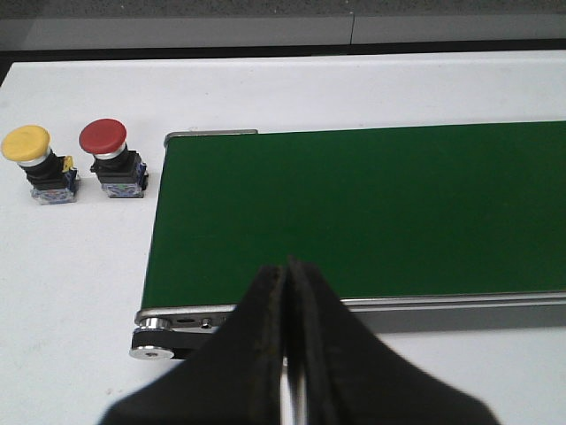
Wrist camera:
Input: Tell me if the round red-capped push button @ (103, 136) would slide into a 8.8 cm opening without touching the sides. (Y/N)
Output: Y
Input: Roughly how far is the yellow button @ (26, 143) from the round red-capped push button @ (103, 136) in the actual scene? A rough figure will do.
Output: 6 cm
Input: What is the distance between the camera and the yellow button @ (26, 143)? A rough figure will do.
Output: 36 cm
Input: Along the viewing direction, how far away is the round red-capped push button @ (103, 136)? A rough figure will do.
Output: 36 cm
